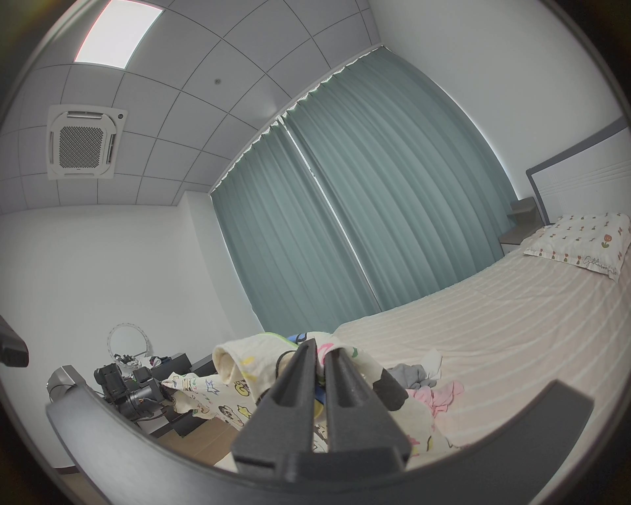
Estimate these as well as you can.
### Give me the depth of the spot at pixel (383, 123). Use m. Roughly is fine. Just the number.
1.3

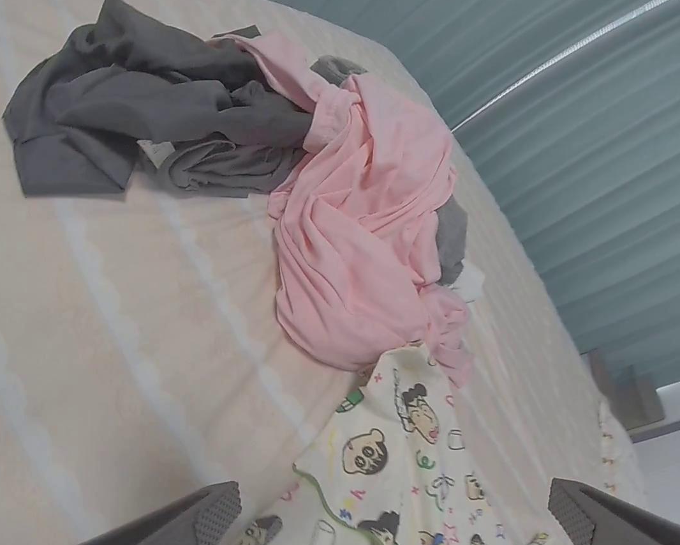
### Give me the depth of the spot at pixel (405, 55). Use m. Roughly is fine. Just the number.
1.3

